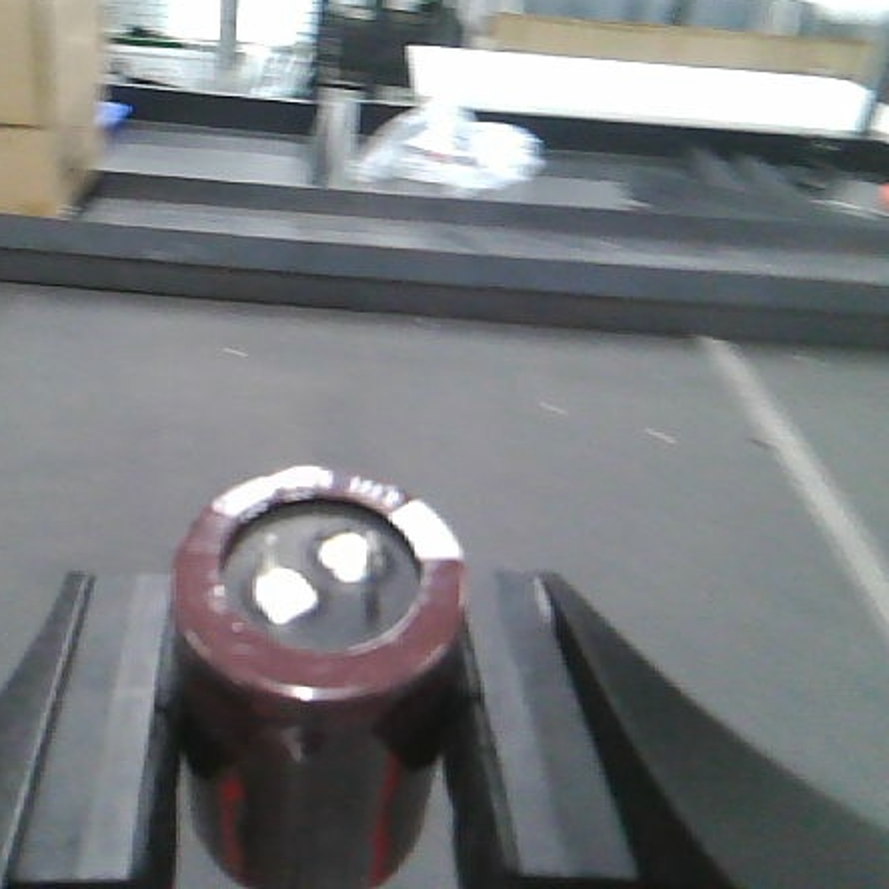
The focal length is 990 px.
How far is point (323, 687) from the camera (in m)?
0.09
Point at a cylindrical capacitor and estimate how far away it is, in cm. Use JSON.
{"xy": [319, 579], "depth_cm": 10.1}
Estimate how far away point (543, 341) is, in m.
1.01
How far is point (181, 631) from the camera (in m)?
0.10
